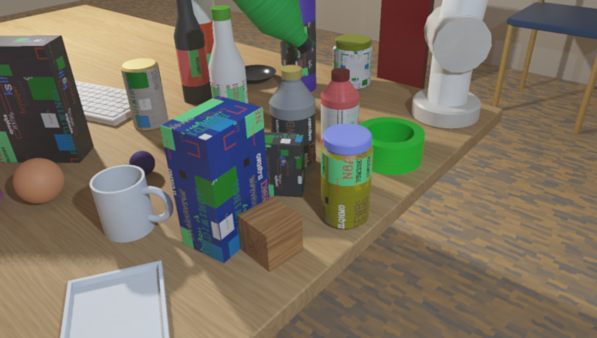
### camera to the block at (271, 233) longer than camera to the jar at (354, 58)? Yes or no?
No.

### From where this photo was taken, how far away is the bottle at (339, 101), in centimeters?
76.3 cm.

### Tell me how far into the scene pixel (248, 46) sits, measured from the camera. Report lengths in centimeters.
132.8 cm.

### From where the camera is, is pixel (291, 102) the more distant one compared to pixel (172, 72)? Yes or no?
No.

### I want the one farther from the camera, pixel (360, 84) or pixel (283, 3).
Pixel (360, 84).

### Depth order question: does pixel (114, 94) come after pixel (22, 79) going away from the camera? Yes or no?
Yes.

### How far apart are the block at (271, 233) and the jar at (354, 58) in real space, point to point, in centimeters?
56.4 cm.

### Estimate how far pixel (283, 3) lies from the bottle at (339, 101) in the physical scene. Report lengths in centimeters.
19.8 cm.

